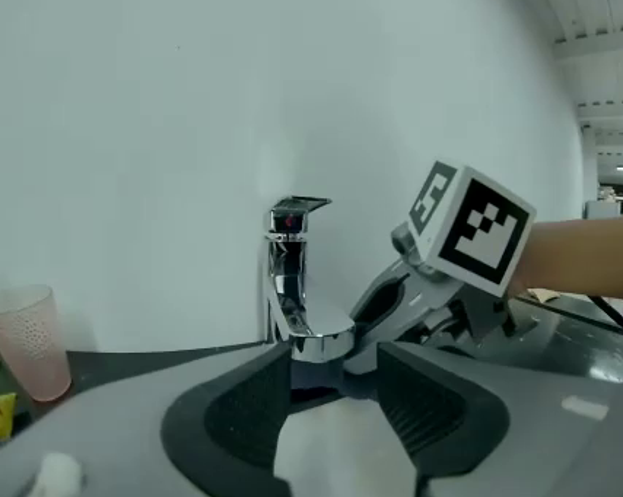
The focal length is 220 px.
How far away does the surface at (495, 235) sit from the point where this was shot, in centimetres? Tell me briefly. The camera sees the surface at (495, 235) at a depth of 10.8 cm.
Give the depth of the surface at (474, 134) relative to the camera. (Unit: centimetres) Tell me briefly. The surface at (474, 134) sits 40.6 cm from the camera.
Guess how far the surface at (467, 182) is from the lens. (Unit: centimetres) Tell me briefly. From the viewpoint of this photo, the surface at (467, 182) is 10.6 cm away.
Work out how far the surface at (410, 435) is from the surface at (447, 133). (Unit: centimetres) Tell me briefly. Measured in 3D, the distance from the surface at (410, 435) to the surface at (447, 133) is 49.9 cm.
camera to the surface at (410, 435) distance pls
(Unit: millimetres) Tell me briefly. Looking through the camera, the surface at (410, 435) is about 67 mm away.
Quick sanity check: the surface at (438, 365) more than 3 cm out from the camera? Yes.
